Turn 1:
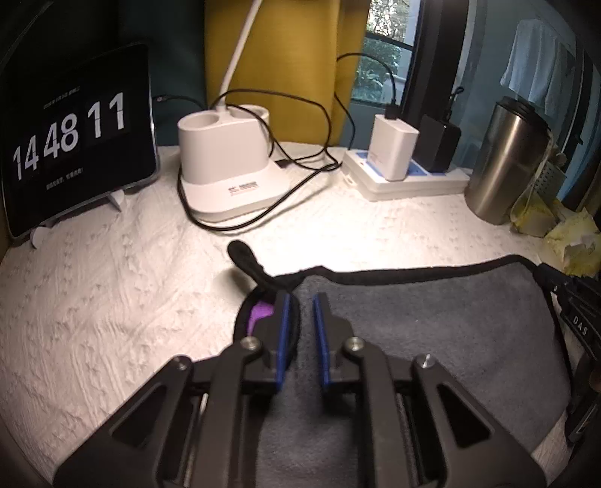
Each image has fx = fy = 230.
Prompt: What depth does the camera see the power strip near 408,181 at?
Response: 228 millimeters

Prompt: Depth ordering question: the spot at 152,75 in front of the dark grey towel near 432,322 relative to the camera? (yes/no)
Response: no

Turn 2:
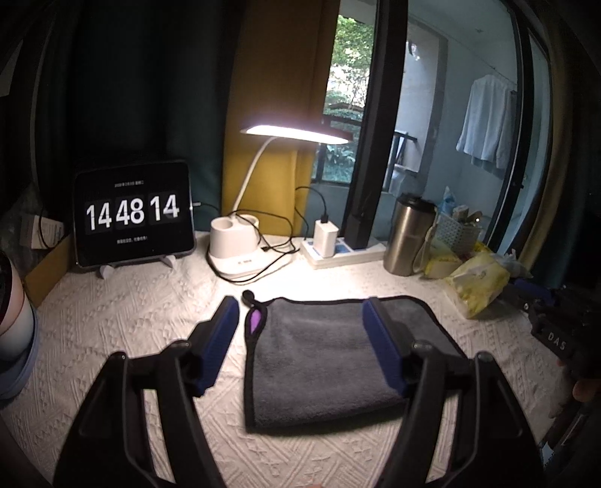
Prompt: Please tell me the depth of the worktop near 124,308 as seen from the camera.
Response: 263 millimeters

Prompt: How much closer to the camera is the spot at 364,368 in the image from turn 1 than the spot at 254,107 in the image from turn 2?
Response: 276 millimeters

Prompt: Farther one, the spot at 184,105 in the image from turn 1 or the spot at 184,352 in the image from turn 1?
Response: the spot at 184,105 in the image from turn 1

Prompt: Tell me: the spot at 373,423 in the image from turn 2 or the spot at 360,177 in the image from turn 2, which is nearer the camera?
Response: the spot at 373,423 in the image from turn 2

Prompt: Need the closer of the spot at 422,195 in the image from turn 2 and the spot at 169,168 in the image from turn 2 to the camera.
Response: the spot at 169,168 in the image from turn 2

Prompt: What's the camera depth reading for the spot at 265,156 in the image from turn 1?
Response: 230 millimeters

